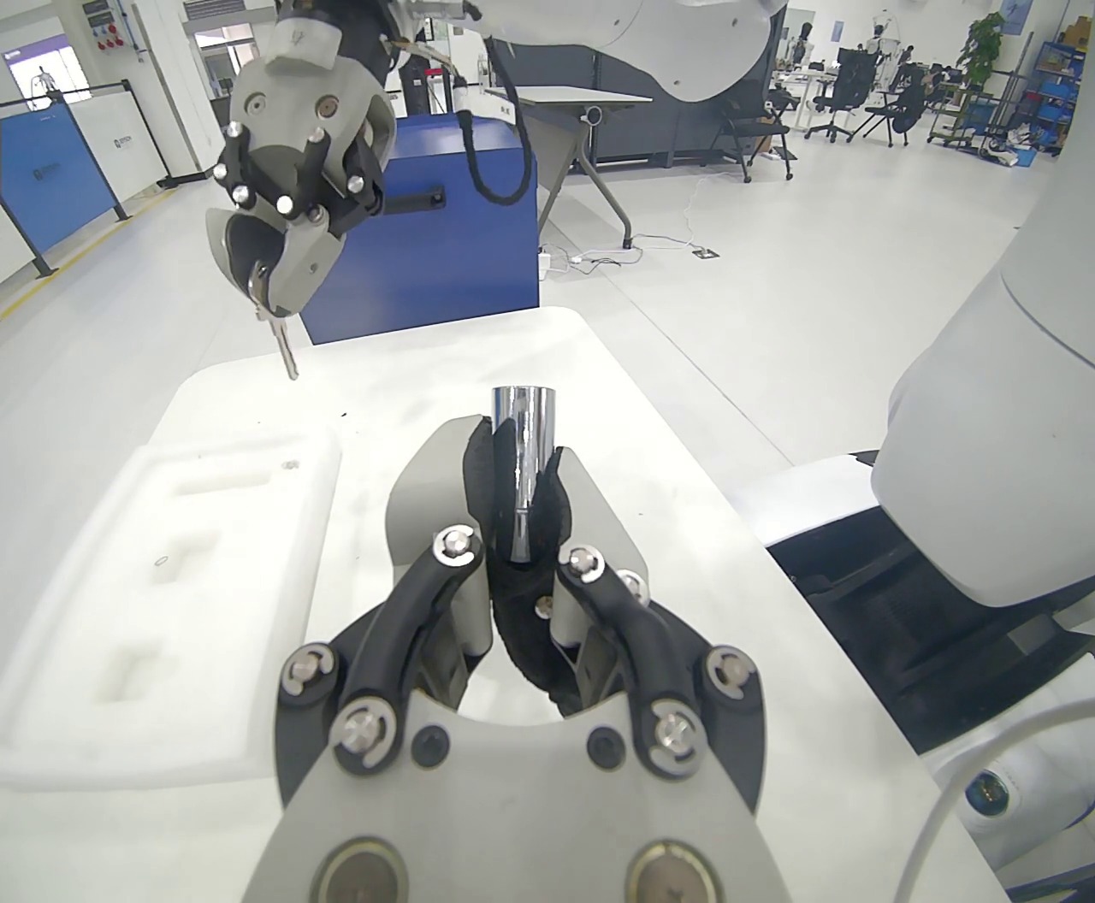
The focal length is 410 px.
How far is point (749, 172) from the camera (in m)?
3.761
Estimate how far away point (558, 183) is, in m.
2.284
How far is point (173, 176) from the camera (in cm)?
466.2
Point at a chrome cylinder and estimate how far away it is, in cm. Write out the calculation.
Location: (523, 418)
Endpoints: (523, 386), (523, 562)
Apparent size = 562 - 386 = 176 px
Real size ~ 5.0 cm
Depth = focal length * real size / apparent size = 410 * 5.0 / 176 = 11.6 cm
